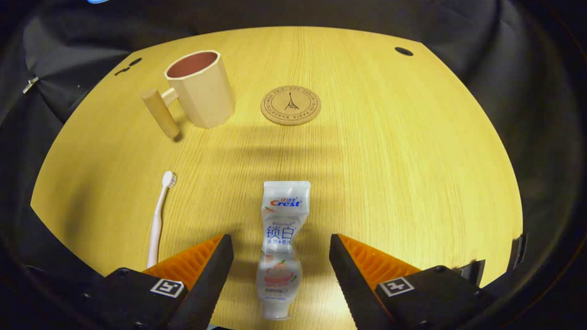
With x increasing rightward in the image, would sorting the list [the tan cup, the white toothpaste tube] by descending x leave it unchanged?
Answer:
no
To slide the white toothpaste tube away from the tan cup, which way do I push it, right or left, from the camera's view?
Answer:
right
